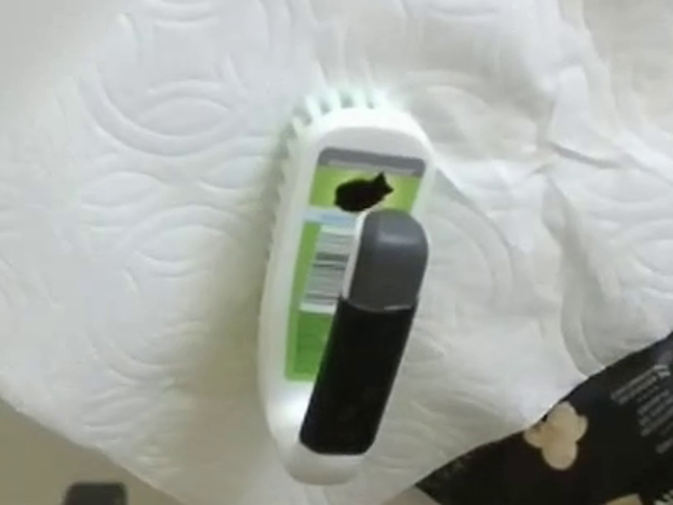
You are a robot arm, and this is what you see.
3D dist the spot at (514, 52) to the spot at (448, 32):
19 mm
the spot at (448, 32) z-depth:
341 mm
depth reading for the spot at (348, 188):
331 mm
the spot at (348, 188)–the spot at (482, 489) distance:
116 mm
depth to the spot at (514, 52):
344 mm
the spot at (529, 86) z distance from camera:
348 mm
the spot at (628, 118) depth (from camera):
355 mm
